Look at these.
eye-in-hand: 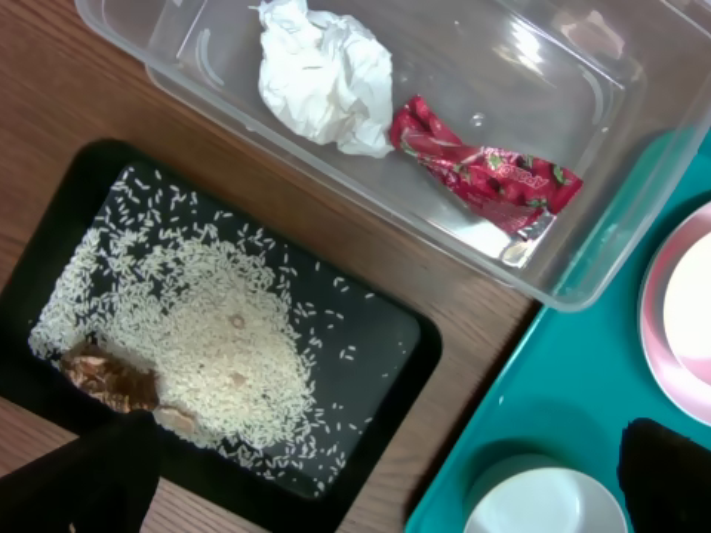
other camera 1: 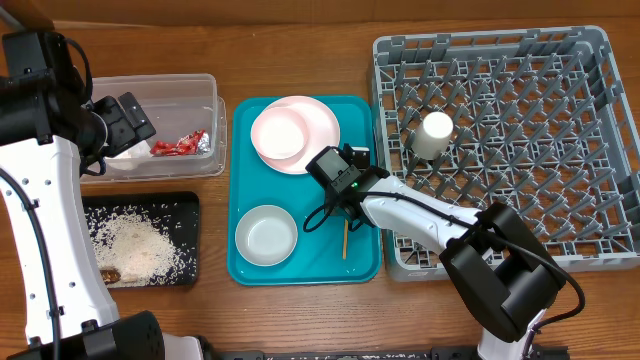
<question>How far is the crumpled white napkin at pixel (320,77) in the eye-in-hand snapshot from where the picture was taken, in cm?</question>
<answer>It's 30.7 centimeters away.</answer>
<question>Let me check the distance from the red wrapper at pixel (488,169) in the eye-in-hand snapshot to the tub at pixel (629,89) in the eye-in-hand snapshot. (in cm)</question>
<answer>They're about 13.6 centimeters apart.</answer>
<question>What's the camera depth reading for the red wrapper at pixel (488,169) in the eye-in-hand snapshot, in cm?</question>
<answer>30.9 centimeters or so.</answer>
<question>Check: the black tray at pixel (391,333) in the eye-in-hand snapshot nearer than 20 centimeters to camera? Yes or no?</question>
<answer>no</answer>
